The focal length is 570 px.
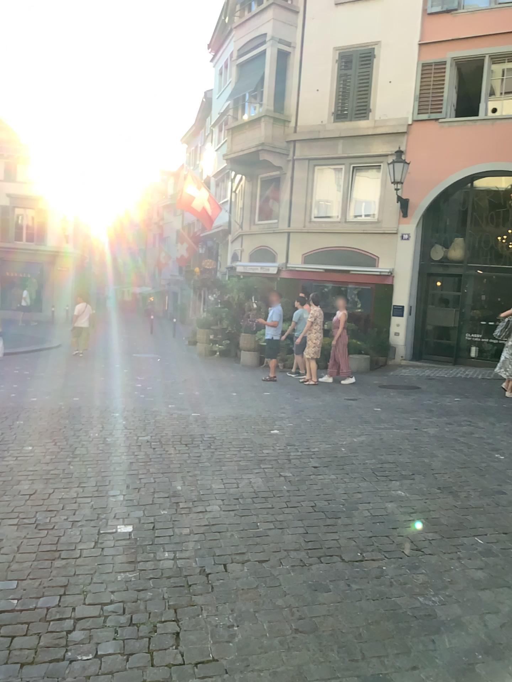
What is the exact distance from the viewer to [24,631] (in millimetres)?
2344

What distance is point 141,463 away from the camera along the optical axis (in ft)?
15.4

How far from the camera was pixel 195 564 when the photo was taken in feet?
9.77

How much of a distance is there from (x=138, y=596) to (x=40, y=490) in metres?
1.69

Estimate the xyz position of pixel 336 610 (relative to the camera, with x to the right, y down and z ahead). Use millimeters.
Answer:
(363, 1239, 2559)

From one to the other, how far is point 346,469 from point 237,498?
1.20 m

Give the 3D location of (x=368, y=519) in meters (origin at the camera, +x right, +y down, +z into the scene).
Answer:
(0.73, 1.21, 3.71)

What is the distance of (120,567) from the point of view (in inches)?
115

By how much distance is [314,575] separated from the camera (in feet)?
9.50

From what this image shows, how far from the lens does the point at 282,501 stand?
157 inches

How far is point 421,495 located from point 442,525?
57 cm

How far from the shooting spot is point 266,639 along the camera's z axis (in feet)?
7.60

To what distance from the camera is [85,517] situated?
11.7 feet

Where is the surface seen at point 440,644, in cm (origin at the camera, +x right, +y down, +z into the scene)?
(75, 126, 231)

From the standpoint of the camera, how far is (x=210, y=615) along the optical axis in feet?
8.18
